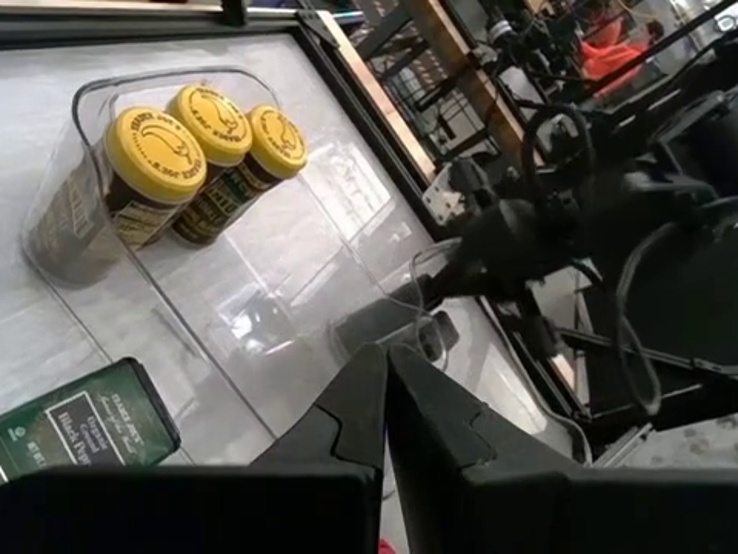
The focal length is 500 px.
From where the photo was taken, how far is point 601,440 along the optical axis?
754 mm

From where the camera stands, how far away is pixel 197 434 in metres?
0.30

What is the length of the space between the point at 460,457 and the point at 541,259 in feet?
1.04

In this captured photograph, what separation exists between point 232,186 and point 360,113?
39.5 cm

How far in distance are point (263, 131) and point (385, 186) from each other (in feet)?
1.20

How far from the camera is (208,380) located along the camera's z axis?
32.6cm

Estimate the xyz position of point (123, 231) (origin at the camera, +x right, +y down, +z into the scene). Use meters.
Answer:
(-0.126, -0.023, 0.248)

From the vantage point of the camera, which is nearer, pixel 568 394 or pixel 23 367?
pixel 23 367

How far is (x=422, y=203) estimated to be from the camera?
2.259ft

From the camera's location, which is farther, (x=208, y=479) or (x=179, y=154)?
(x=179, y=154)

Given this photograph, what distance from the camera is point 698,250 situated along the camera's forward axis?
0.30 meters

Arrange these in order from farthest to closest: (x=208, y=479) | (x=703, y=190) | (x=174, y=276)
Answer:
(x=174, y=276)
(x=703, y=190)
(x=208, y=479)

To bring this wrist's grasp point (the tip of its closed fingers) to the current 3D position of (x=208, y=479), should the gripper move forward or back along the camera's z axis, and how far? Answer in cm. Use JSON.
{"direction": "back", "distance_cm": 7.6}

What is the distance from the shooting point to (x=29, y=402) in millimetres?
217

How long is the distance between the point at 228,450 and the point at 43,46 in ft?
1.02

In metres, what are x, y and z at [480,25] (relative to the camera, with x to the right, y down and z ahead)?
(0.368, -0.839, 1.681)

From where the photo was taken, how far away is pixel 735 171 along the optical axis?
0.34 meters

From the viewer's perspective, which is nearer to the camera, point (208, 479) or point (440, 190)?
point (208, 479)

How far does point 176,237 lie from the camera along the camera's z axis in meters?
0.36

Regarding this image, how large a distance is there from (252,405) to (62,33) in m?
0.30

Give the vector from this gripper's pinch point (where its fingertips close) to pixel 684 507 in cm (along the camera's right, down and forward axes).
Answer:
(1.8, -0.4, -7.4)

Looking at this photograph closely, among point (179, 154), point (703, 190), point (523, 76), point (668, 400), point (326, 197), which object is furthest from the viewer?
point (523, 76)

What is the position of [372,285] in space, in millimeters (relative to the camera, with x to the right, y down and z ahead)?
(3, 9, 526)

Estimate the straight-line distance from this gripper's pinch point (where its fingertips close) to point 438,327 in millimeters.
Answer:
289

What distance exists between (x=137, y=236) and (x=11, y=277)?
0.08 meters

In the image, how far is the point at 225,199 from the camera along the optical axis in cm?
32.6

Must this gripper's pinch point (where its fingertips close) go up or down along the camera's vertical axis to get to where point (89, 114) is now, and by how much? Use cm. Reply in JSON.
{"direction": "up", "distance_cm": 9.6}
